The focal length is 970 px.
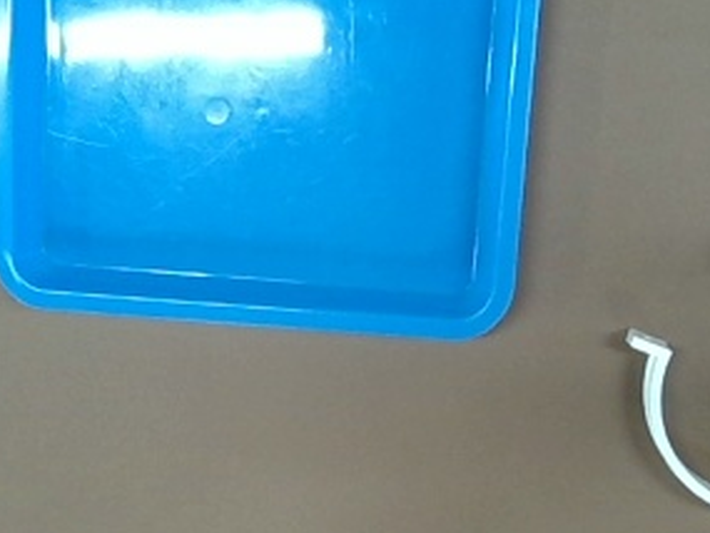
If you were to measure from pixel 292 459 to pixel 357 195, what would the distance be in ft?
0.60

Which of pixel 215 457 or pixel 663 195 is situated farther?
pixel 215 457

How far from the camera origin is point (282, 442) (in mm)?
650

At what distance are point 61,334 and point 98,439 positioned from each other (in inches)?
2.99

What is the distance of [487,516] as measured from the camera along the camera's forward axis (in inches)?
25.50

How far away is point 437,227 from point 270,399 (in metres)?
0.16

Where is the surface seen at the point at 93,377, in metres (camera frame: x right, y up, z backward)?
(-0.176, -0.075, -0.654)

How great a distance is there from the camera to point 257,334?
64.0 centimetres

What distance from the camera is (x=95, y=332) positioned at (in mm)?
649

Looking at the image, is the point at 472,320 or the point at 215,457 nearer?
the point at 472,320

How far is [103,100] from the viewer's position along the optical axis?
62.4cm

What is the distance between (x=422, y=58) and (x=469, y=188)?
87 mm

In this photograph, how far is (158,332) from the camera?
64.6cm

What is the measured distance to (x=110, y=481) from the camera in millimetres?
664

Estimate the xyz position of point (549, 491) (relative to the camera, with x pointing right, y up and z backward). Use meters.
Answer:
(0.130, -0.151, -0.642)

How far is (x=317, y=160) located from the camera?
620mm

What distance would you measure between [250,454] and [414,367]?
0.416 ft

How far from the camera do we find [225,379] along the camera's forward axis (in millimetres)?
647

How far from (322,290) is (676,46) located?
26.9 centimetres

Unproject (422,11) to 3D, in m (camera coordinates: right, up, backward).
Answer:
(0.042, 0.159, -0.602)
